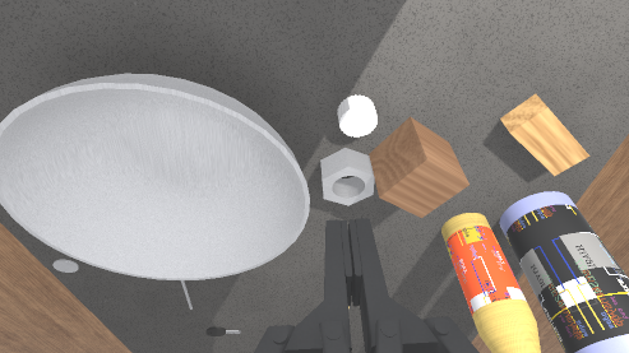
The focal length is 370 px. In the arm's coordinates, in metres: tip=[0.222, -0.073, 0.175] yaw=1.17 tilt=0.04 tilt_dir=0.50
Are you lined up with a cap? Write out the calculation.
Cap: at (357, 116)
Going straight down, the gripper lands at: (324, 75)
Offset right in the picture: about 0.021 m
Offset up in the picture: about -0.025 m
Picture right, in the arm's axes = (cos(yaw), sin(yaw)) = (cos(1.17), sin(1.17)) = (0.390, 0.921)
Picture up, in the arm's axes = (-sin(yaw), cos(yaw)) = (-0.921, 0.390)
Move = offset right * picture right + offset up * picture up = 0.021 * (0.390, 0.921) + (-0.025) * (-0.921, 0.390) = (0.031, 0.010) m
Target = tip + move = (0.222, -0.073) + (0.031, 0.010) = (0.253, -0.063) m
Distance to move = sqrt(0.031^2 + 0.010^2) = 0.033 m
Lined up (within 0.02 m)? 0.033 >= 0.02, so no
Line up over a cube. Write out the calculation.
Cube: at (416, 168)
Going straight down, the gripper lands at: (324, 75)
Offset right in the picture: about 0.055 m
Offset up in the picture: about -0.045 m
Picture right, in the arm's axes = (cos(yaw), sin(yaw)) = (cos(1.17), sin(1.17)) = (0.390, 0.921)
Picture up, in the arm's axes = (-sin(yaw), cos(yaw)) = (-0.921, 0.390)
Move = offset right * picture right + offset up * picture up = 0.055 * (0.390, 0.921) + (-0.045) * (-0.921, 0.390) = (0.063, 0.033) m
Target = tip + move = (0.222, -0.073) + (0.063, 0.033) = (0.285, -0.040) m
Distance to move = sqrt(0.063^2 + 0.033^2) = 0.071 m
Lined up before the move (within 0.02 m)? 0.071 >= 0.02, so no
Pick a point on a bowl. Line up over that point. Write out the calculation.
Bowl: at (149, 177)
Going straight down, the gripper lands at: (324, 75)
Offset right in the picture: about -0.132 m
Offset up in the picture: about -0.076 m
Picture right, in the arm's axes = (cos(yaw), sin(yaw)) = (cos(1.17), sin(1.17)) = (0.390, 0.921)
Picture up, in the arm's axes = (-sin(yaw), cos(yaw)) = (-0.921, 0.390)
Move = offset right * picture right + offset up * picture up = -0.132 * (0.390, 0.921) + (-0.076) * (-0.921, 0.390) = (0.019, -0.151) m
Target = tip + move = (0.222, -0.073) + (0.019, -0.151) = (0.241, -0.224) m
Distance to move = sqrt(0.019^2 + (-0.151)^2) = 0.152 m
Lined up before the move (within 0.02 m)? 0.152 >= 0.02, so no
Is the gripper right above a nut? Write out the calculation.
Nut: at (351, 185)
Going straight down, the gripper lands at: (324, 75)
Offset right in the picture: about 0.020 m
Offset up in the picture: about -0.097 m
Picture right, in the arm's axes = (cos(yaw), sin(yaw)) = (cos(1.17), sin(1.17)) = (0.390, 0.921)
Picture up, in the arm's axes = (-sin(yaw), cos(yaw)) = (-0.921, 0.390)
Move = offset right * picture right + offset up * picture up = 0.020 * (0.390, 0.921) + (-0.097) * (-0.921, 0.390) = (0.097, -0.019) m
Target = tip + move = (0.222, -0.073) + (0.097, -0.019) = (0.319, -0.092) m
Distance to move = sqrt(0.097^2 + (-0.019)^2) = 0.099 m
Lined up (within 0.02 m)? 0.099 >= 0.02, so no
